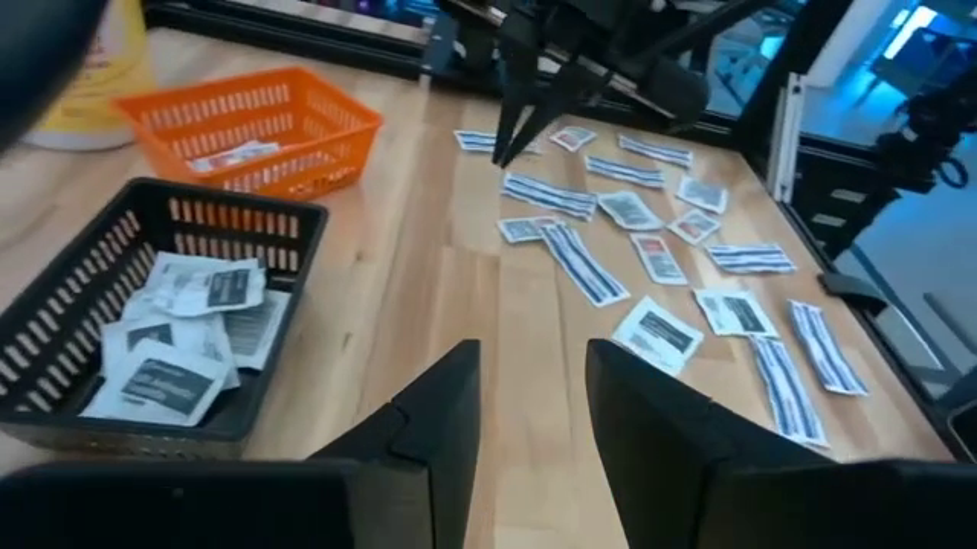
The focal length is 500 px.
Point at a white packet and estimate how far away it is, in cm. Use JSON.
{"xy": [164, 395], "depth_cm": 24.0}
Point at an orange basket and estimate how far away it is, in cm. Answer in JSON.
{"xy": [280, 105], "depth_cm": 42.8}
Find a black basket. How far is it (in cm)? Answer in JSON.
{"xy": [164, 215], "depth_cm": 29.6}
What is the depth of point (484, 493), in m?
0.25
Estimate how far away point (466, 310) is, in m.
0.34
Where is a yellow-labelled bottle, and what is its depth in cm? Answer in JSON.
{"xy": [83, 127], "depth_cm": 36.0}
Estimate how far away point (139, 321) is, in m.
0.26
